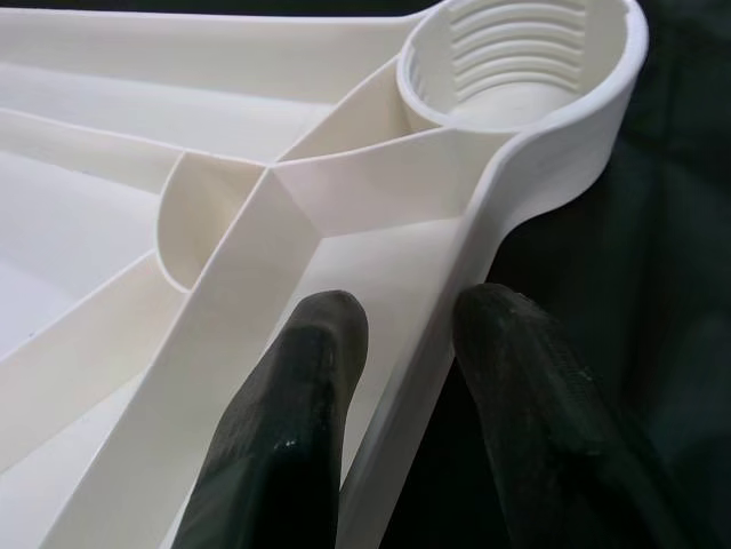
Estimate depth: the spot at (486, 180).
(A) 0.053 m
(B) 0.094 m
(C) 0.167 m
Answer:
B
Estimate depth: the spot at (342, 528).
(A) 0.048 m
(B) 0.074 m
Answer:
B
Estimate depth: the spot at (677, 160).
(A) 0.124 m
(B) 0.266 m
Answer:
A
